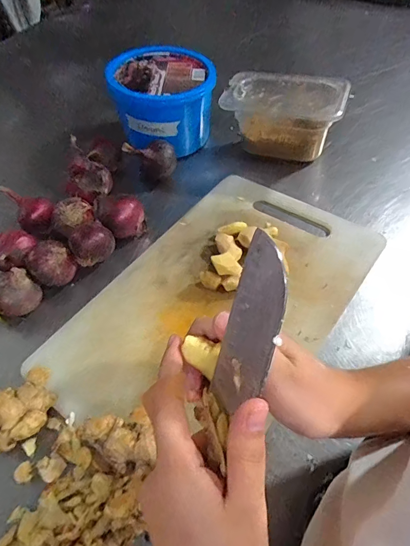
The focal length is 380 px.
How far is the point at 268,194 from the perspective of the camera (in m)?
0.560

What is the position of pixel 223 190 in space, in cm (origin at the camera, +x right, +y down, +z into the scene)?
(2.7, -12.4, 56.8)

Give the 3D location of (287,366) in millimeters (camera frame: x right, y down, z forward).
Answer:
(48, 54, 220)

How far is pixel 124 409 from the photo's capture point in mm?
380

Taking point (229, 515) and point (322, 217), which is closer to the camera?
point (229, 515)

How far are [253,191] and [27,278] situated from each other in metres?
0.331

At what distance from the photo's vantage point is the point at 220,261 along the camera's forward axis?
0.435 m

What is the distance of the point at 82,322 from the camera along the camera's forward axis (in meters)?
0.428

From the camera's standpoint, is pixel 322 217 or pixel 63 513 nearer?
pixel 63 513

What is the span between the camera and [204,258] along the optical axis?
19.47 inches

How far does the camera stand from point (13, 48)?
1143 millimetres

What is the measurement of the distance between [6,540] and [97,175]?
42.5 centimetres

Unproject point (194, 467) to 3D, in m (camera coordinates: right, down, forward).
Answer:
(-0.005, 0.096, 0.188)

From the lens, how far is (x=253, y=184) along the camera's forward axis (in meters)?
0.569

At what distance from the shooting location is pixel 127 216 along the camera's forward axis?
496 millimetres

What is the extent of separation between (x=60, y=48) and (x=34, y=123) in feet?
0.884

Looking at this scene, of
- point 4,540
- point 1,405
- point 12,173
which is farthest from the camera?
point 12,173

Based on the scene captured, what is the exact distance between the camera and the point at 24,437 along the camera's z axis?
358 millimetres

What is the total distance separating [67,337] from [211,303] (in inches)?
6.61

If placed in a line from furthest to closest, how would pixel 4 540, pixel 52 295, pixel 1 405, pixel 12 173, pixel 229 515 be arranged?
pixel 12 173
pixel 52 295
pixel 1 405
pixel 4 540
pixel 229 515

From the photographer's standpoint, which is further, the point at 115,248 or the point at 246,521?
the point at 115,248

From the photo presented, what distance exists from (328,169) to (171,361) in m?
0.489

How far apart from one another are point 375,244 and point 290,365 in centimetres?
32.4
